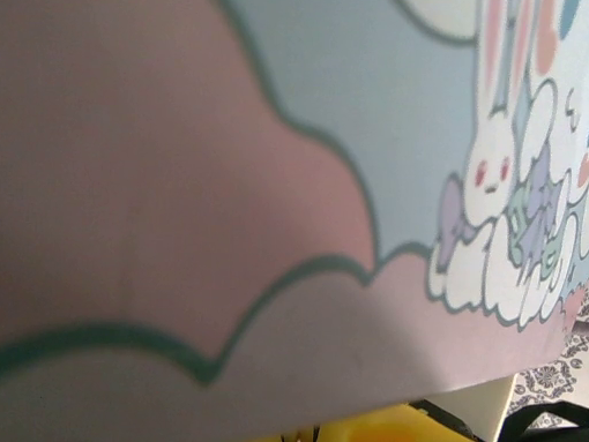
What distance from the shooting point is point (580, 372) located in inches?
23.75

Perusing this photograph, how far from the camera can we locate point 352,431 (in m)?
0.07

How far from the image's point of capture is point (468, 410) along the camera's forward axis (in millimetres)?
192

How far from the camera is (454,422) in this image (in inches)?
6.61

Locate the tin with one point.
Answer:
(224, 188)
